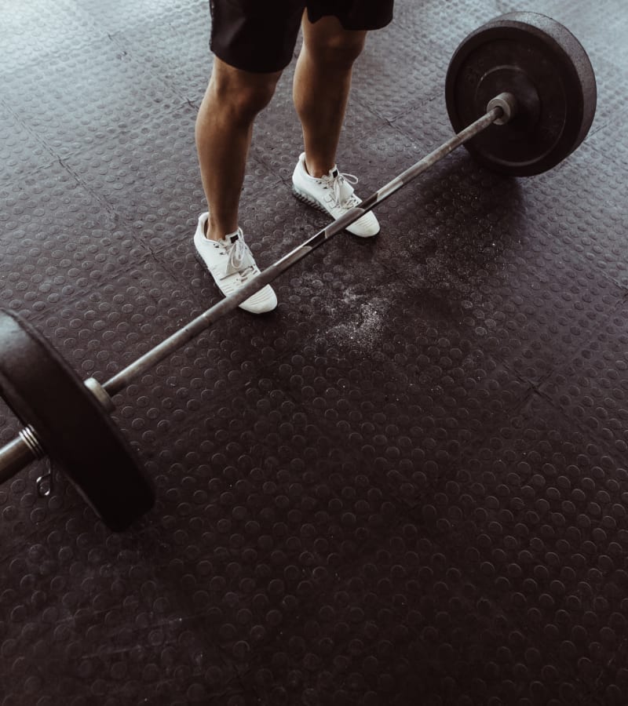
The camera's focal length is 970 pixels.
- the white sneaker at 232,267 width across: 0.11 m
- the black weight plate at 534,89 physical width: 0.43 m
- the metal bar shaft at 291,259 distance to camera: 2.19 m
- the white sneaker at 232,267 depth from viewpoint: 2.41 m
